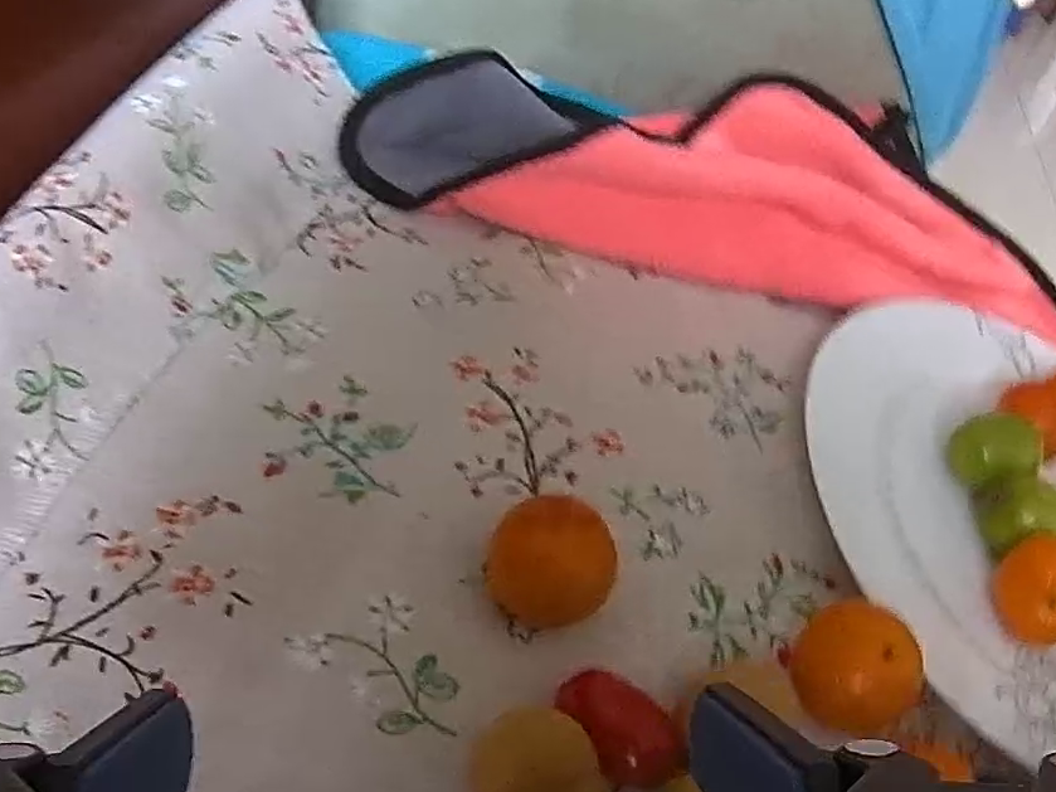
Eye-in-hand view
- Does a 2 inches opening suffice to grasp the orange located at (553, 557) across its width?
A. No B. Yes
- B
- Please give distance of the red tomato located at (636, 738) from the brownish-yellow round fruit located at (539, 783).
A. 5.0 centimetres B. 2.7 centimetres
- B
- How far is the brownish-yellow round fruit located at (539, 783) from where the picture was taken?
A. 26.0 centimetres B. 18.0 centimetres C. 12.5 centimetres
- B
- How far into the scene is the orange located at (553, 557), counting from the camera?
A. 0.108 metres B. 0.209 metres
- B
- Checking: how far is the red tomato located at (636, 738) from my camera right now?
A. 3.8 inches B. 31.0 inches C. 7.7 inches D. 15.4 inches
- C
